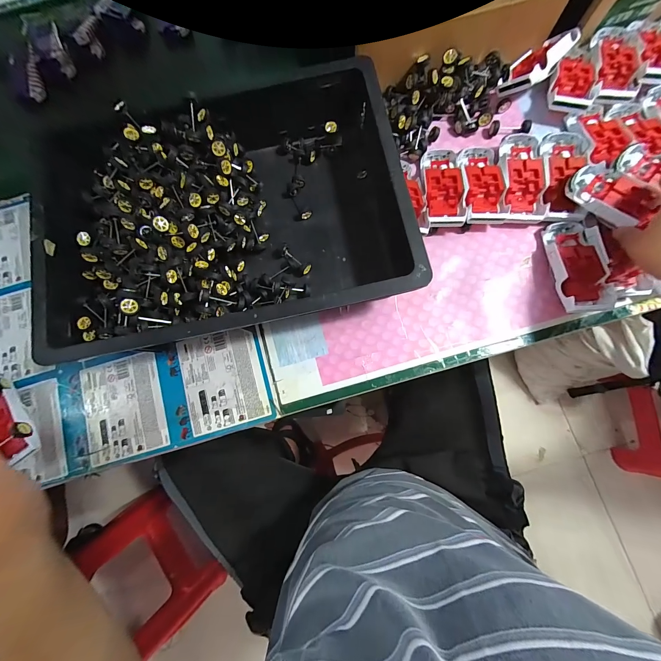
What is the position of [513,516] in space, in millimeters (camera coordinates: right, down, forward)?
(268, 273, 423)

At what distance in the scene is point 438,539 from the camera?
290 mm

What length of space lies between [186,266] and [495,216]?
1.333 ft

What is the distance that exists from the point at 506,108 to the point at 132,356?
662mm

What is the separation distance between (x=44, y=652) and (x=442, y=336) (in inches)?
20.58

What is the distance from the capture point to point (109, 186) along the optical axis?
0.378 meters

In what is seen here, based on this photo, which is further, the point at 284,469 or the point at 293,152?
the point at 284,469

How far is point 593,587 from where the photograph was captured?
2.847 feet

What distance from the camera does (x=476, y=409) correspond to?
47.6 centimetres

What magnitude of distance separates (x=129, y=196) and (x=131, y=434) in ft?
1.025

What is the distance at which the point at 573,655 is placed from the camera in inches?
6.62

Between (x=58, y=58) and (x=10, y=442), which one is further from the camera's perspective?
(x=58, y=58)

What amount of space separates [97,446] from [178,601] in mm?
704

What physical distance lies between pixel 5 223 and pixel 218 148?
0.398 metres

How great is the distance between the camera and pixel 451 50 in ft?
1.281

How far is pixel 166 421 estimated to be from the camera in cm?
38.8

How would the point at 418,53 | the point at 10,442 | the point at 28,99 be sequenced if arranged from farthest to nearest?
1. the point at 28,99
2. the point at 418,53
3. the point at 10,442

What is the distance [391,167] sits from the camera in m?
0.336

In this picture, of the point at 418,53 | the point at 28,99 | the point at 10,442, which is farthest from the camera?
the point at 28,99

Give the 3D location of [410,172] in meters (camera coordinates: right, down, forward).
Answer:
(0.120, -0.235, 0.429)

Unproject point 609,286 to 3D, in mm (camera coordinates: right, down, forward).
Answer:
(352, -56, 363)

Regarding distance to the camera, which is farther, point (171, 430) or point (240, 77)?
point (240, 77)

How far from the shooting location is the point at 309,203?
16.93 inches
